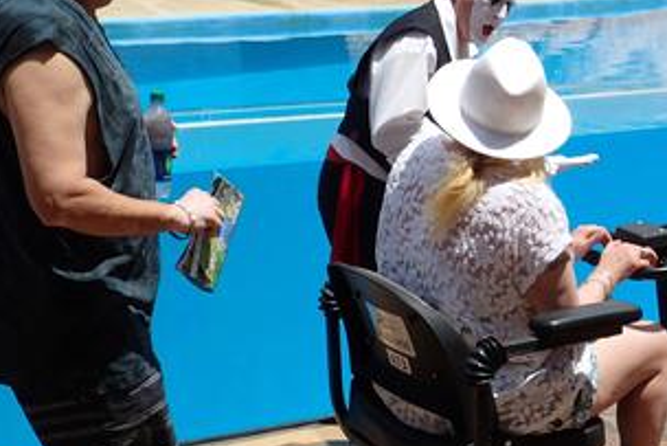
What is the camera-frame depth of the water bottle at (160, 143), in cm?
265.0
